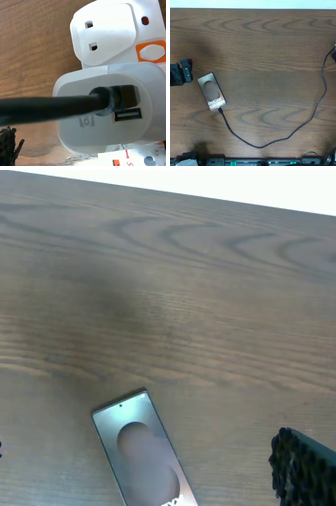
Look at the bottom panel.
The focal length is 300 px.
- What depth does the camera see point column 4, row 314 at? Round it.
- 0.39 meters.
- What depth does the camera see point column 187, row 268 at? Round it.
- 0.49 meters.
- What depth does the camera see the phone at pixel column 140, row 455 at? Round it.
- 0.35 meters.
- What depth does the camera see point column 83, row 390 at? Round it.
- 0.38 meters.
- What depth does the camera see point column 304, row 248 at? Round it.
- 0.57 meters.
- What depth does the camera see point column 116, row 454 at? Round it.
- 0.35 meters.
